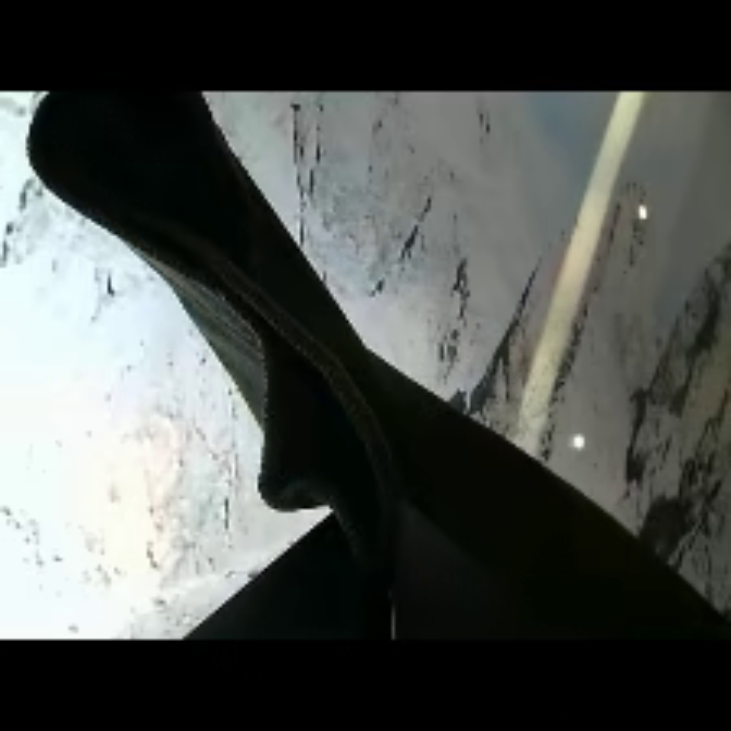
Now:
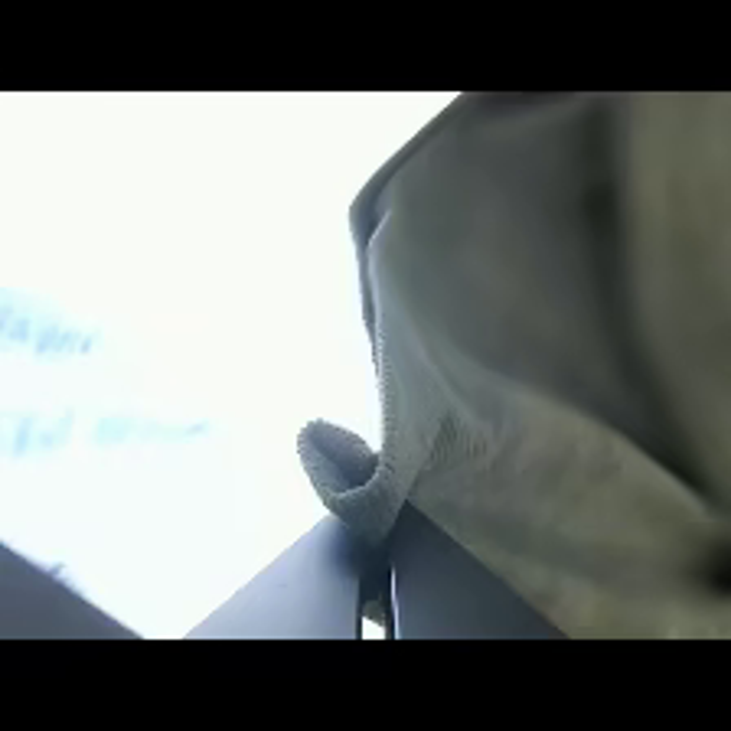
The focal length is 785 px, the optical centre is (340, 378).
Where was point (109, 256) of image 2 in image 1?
out of view
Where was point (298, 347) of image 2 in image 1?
out of view
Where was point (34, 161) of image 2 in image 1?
out of view
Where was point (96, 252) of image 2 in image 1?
out of view
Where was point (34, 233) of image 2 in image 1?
out of view
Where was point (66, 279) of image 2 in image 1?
out of view
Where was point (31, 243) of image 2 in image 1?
out of view
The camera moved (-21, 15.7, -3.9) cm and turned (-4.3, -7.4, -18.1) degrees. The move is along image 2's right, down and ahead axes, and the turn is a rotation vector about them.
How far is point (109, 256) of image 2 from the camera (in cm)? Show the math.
Match in image 1: out of view, so can't triangulate
Estimated depth ≈ 23.0 cm
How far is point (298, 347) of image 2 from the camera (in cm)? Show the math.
Match in image 1: out of view, so can't triangulate
Estimated depth ≈ 26.3 cm
